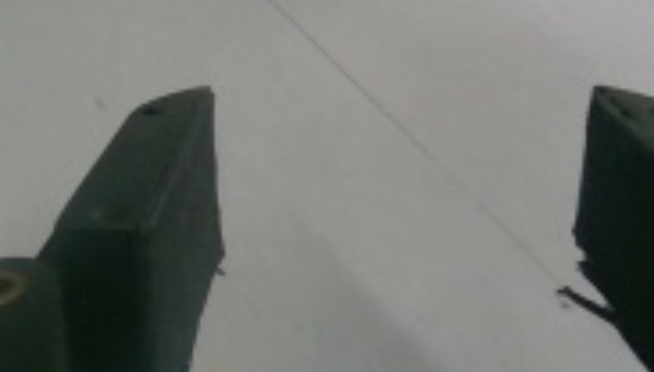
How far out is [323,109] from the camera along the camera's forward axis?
183 millimetres

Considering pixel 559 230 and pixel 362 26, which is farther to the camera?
pixel 362 26

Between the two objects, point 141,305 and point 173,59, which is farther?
point 173,59

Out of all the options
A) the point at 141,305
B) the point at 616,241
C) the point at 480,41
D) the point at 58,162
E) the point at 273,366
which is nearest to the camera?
the point at 141,305

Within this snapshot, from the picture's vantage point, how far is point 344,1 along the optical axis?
0.201m

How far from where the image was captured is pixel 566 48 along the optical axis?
0.637 feet

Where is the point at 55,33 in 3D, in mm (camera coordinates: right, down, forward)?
(-68, -38, 193)

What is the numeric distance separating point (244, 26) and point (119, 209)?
12.9 cm

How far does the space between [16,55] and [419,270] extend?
111 millimetres

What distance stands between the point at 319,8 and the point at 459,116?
47mm

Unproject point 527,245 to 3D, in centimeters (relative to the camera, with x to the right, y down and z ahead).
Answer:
(4.2, 1.2, 16.6)

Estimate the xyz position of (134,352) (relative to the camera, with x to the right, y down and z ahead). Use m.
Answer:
(-0.018, 0.015, 0.075)

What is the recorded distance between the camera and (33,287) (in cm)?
6.7

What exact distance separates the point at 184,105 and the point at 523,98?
0.112 meters

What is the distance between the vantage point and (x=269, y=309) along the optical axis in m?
0.158

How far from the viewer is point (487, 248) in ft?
0.542

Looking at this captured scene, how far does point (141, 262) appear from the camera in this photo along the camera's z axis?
0.237ft

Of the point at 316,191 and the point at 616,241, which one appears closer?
the point at 616,241

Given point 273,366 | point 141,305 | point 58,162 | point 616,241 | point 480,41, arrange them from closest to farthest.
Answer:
1. point 141,305
2. point 616,241
3. point 273,366
4. point 58,162
5. point 480,41

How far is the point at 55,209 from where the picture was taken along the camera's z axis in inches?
6.59

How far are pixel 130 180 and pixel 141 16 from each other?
128 millimetres

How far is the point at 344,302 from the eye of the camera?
15.8cm

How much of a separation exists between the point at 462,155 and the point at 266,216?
0.047 metres
